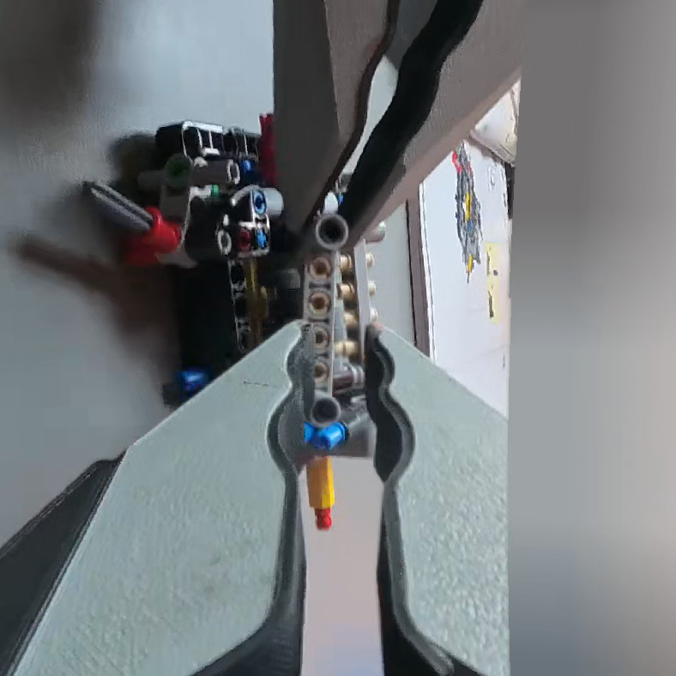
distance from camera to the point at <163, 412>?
approximately 17 centimetres
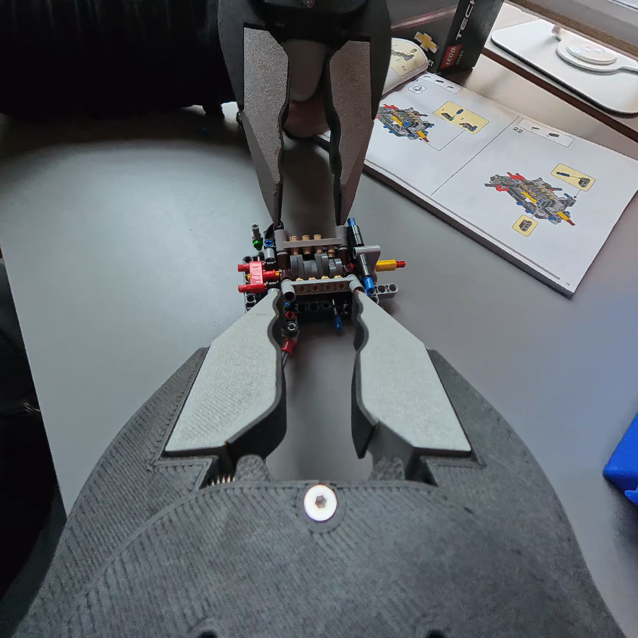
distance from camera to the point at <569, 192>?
approximately 25 centimetres
